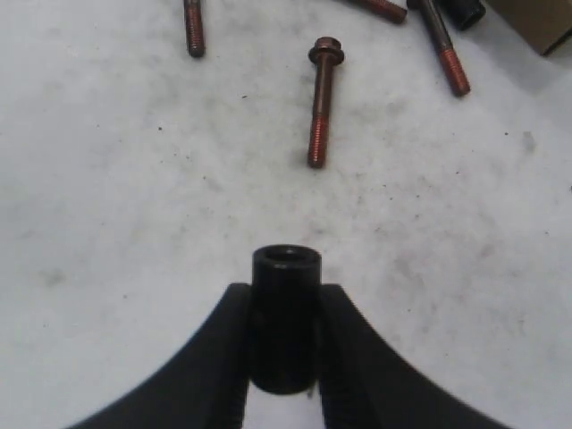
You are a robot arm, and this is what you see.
depth from camera for the surface at <488, 261>
=> 0.235 m
Does the surface at <427, 78> appear deeper in the image than the surface at <418, 336>?
=> yes
How much distance separates the camera from the surface at <287, 66>?
=> 0.258 m
Say the depth of the surface at <42, 37>.
=> 0.250 m
Is the surface at <533, 78> in front of the surface at <38, 261>, as seen from the camera?
=> no
